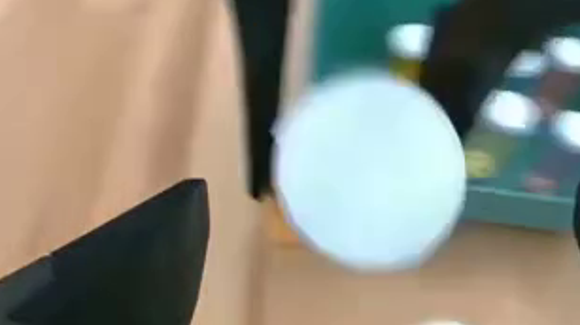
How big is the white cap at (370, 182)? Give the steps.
Real size ≈ 4.6 cm
Edges: (370, 72), (370, 269)
Apparent size = 269 - 72 = 197 px
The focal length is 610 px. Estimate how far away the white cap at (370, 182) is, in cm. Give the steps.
Distance from the camera = focal length * real size / apparent size = 610 * 4.6 / 197 = 14.2 cm
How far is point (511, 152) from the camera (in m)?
0.360
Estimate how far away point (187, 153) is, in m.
0.360
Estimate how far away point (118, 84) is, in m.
0.385
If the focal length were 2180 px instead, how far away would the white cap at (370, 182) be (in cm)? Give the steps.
Distance from the camera = focal length * real size / apparent size = 2180 * 4.6 / 197 = 50.9 cm
